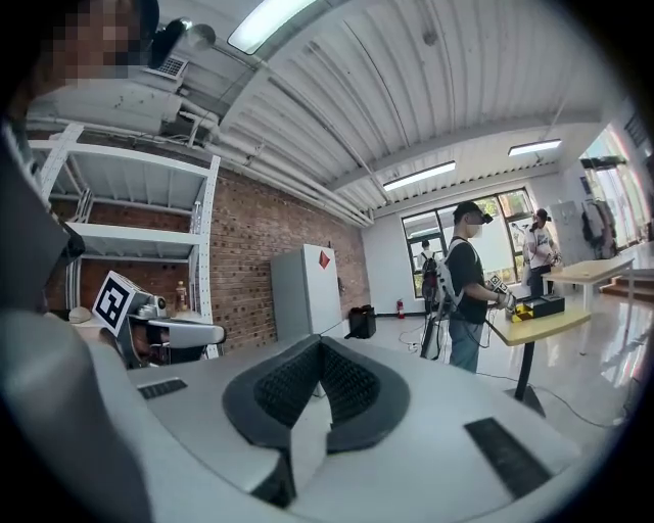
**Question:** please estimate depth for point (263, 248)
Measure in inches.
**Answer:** 66.4in.

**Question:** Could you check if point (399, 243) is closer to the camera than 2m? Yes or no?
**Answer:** No.

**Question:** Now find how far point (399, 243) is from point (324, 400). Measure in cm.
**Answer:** 359.4cm.

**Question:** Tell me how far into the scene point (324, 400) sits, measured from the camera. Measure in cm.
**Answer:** 114.2cm.

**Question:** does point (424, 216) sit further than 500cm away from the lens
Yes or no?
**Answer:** No.

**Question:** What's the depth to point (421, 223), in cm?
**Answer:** 353.2cm.

